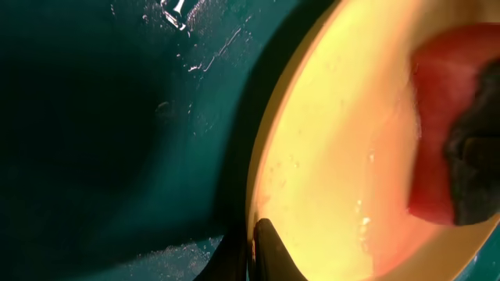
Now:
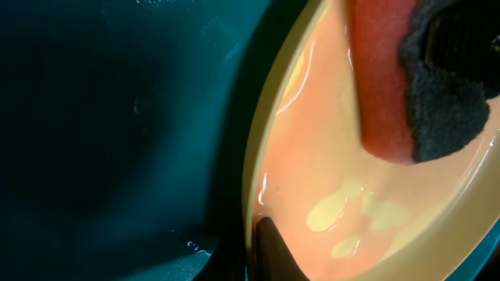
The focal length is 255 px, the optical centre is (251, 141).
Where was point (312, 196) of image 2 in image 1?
[324, 224]
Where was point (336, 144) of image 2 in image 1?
[345, 179]
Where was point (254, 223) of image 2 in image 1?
on the gripper
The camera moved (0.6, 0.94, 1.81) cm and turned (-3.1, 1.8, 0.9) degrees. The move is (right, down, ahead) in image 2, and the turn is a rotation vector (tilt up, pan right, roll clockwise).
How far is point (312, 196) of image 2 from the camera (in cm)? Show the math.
Same point in image 1: (324, 224)
Lens distortion: small
Corrected for the turn = (324, 224) rotated by (3.1, -1.8, -0.9) degrees = (315, 207)
Parallax in y = 207 - 196 = 11 px
Pixels from centre = 207 - 141 = 66 px
Depth = (focal length * move down - pixels from centre * move ahead) / parallax = (255 * 0.94 - 66 * 1.81) / 11 = (239.7 - 119.46) / 11 = 120.24 / 11 = 10.9 cm
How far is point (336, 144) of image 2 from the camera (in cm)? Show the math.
Same point in image 1: (345, 179)
Lens distortion: small
Corrected for the turn = (345, 179) rotated by (3.1, -1.8, -0.9) degrees = (336, 163)
Parallax in y = 163 - 144 = 19 px
Pixels from centre = 163 - 141 = 22 px
Depth = (focal length * move down - pixels from centre * move ahead) / parallax = (255 * 0.94 - 22 * 1.81) / 19 = (239.7 - 39.82) / 19 = 199.88 / 19 = 10.5 cm
